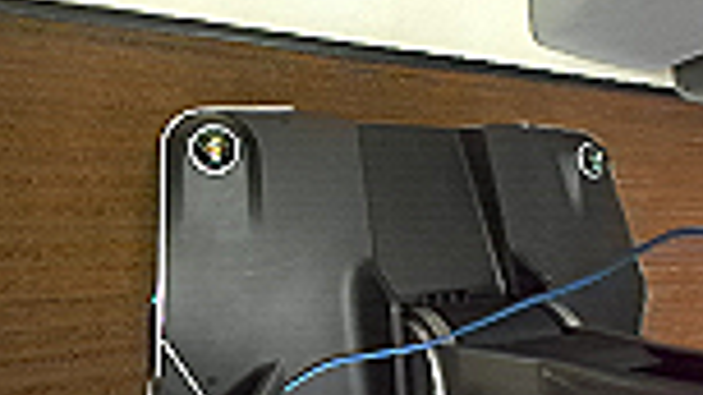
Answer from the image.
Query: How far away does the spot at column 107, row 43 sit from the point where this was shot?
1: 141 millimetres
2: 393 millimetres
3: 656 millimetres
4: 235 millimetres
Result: 3
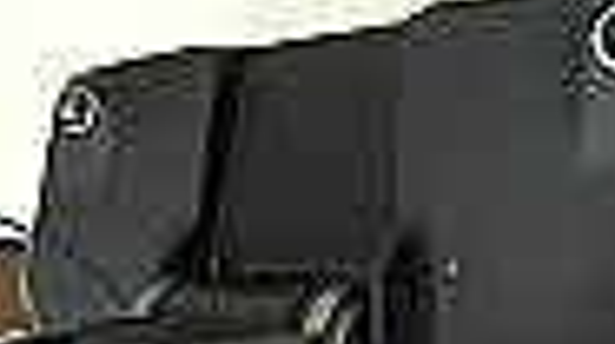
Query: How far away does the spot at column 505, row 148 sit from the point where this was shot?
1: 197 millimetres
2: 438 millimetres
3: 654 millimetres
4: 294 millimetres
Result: 2
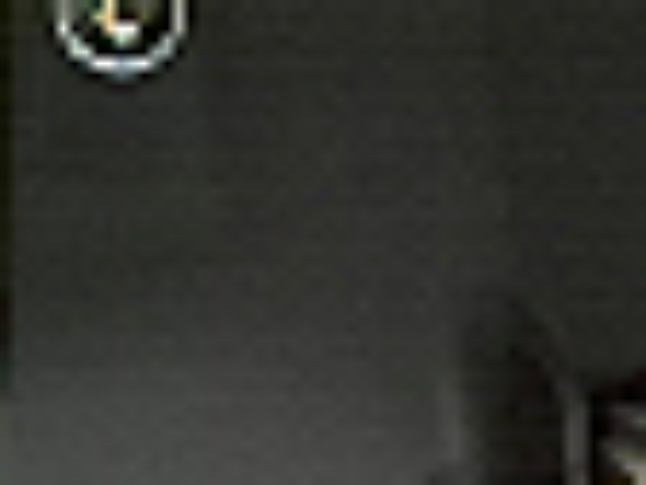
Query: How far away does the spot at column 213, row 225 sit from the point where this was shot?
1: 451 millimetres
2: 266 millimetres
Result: 1
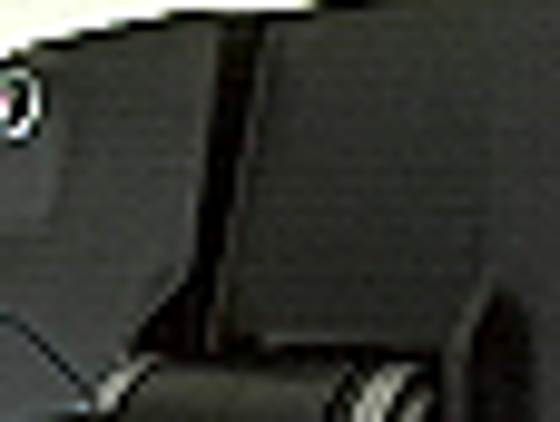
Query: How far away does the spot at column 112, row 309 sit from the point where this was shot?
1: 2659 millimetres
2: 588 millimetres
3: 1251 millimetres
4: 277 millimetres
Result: 2
